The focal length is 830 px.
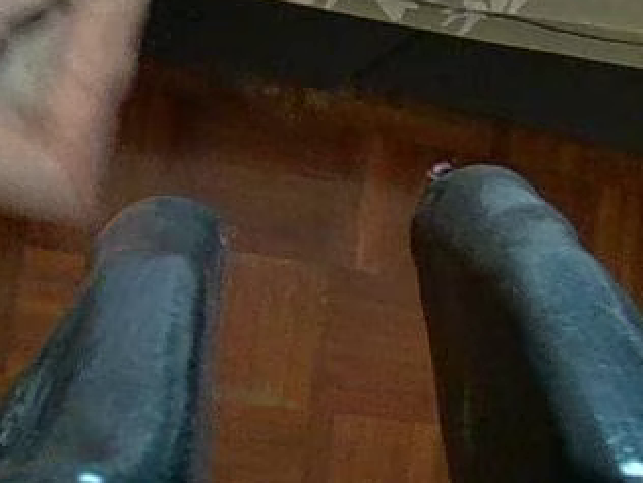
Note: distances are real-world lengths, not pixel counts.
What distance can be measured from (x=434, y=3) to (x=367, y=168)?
0.868ft

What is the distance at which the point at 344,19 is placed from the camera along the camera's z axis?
584 mm

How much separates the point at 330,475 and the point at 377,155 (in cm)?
30.8

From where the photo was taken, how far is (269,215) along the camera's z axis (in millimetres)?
751

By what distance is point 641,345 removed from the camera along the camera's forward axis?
6.5cm

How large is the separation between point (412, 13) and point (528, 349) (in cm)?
51.8

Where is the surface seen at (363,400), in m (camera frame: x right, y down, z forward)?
(0.038, 0.153, 0.776)

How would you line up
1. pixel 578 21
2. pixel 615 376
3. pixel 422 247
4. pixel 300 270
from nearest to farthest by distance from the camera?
pixel 615 376 → pixel 422 247 → pixel 578 21 → pixel 300 270

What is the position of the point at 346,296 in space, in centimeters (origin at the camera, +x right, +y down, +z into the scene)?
(2.2, 5.3, 77.7)

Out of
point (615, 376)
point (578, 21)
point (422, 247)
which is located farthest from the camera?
point (578, 21)

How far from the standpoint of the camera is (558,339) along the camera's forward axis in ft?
0.211

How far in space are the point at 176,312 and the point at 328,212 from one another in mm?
709

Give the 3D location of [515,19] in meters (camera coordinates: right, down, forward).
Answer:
(0.129, -0.149, 0.564)

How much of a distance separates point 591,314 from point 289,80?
0.634 meters

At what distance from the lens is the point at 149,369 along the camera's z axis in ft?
0.200

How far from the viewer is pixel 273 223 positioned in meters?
0.752

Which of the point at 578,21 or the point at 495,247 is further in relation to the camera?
the point at 578,21

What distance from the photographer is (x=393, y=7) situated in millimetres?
549

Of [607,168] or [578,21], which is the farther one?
[607,168]

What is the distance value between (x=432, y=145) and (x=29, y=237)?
0.397m

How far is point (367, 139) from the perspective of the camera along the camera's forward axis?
2.612 feet

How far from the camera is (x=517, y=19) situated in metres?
0.564
